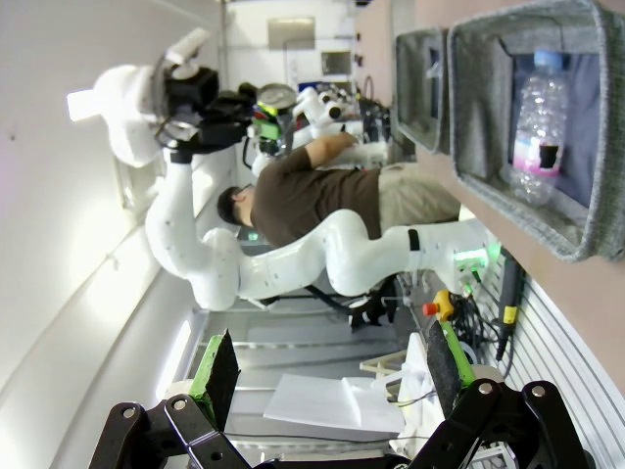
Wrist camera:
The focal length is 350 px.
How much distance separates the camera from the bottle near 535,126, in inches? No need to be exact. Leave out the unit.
12
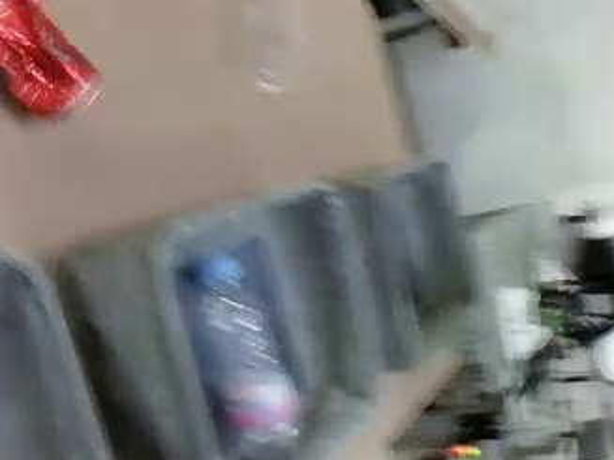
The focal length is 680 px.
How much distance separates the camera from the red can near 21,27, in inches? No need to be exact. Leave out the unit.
16
